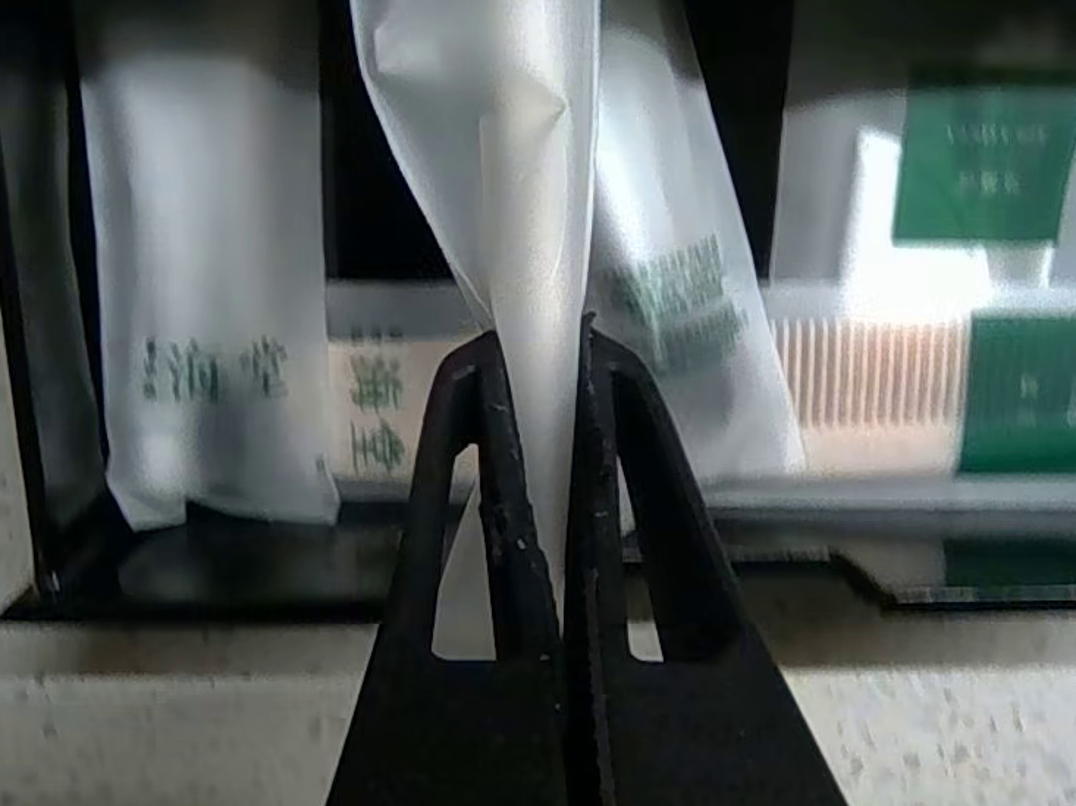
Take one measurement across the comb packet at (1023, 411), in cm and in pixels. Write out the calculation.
Physical span ≈ 3.8 cm
Endpoints: (1023, 285), (1023, 508)
Apparent span = 508 − 285 = 223 px
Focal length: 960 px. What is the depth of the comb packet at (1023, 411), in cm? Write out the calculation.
Distance = focal length × physical span / apparent span = 960 × 3.8 / 223 = 16.4 cm
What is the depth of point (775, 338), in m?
0.158
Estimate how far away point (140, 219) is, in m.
0.145
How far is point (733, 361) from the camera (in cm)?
14.8
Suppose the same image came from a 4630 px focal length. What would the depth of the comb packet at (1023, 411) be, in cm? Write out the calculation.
Distance = focal length × physical span / apparent span = 4630 × 3.8 / 223 = 78.9 cm
